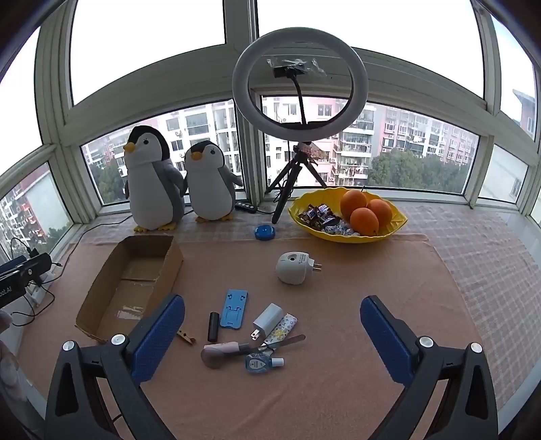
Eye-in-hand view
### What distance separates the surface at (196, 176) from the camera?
The surface at (196, 176) sits 48.4cm from the camera.

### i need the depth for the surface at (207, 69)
The surface at (207, 69) appears at a camera distance of 34.9cm.

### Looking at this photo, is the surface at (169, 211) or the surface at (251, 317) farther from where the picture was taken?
Of the surface at (169, 211) and the surface at (251, 317), the camera is farther from the surface at (169, 211).

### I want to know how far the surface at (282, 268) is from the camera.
The distance between the lens and the surface at (282, 268) is 37.3cm.

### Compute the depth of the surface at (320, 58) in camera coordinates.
The z-distance from the camera to the surface at (320, 58) is 32.6cm.

